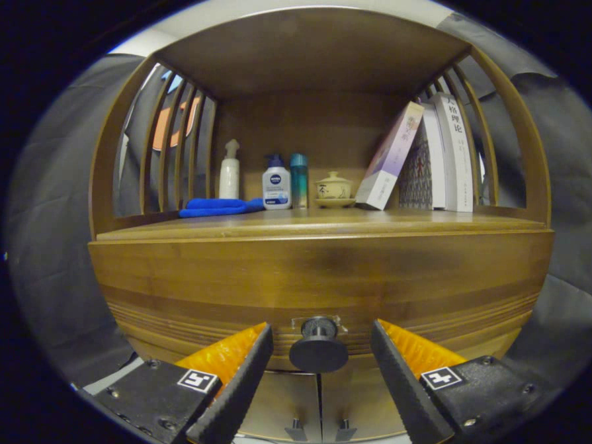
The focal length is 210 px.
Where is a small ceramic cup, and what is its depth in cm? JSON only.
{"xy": [332, 187], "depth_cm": 39.4}
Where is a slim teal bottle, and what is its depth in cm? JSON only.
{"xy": [297, 159], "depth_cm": 43.1}
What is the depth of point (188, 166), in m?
0.357
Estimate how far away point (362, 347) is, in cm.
14.9
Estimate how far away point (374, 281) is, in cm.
14.1
